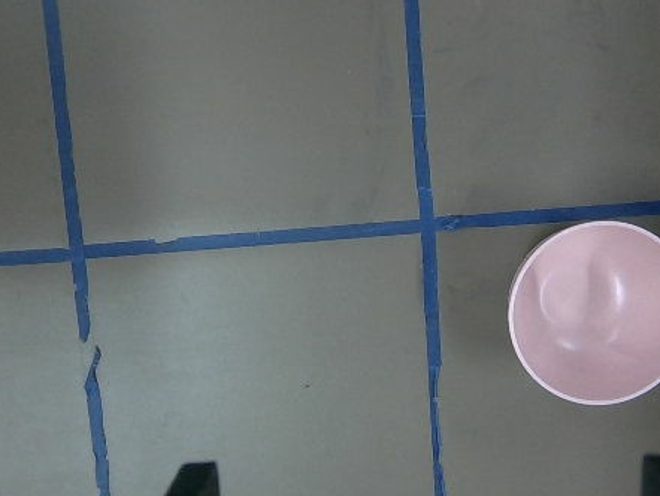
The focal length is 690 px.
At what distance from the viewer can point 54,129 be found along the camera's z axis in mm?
480

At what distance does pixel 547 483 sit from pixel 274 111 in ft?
1.086

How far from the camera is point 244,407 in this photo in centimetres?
50.0

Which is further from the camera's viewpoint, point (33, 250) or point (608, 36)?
point (33, 250)

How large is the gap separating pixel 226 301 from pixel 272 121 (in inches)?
5.06

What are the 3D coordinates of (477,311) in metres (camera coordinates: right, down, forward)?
(0.104, 0.045, 0.488)

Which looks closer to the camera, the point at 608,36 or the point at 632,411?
the point at 608,36

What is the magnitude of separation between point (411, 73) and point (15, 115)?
0.883ft

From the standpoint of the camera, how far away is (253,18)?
0.465 metres

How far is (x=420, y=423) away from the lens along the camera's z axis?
1.637ft

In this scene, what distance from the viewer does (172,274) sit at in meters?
0.490

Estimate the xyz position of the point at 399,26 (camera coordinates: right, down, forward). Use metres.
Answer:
(0.047, -0.150, 0.463)

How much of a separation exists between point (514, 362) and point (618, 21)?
0.812 ft

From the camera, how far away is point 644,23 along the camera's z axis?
45.7cm

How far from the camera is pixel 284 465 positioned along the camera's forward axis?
19.89 inches

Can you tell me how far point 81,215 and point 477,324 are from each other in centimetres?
28.5

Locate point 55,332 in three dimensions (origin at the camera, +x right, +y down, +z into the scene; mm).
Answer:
(-190, 58, 497)

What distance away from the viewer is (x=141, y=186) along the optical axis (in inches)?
19.00

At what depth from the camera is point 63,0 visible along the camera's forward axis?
0.468m

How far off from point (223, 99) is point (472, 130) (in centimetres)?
17.2
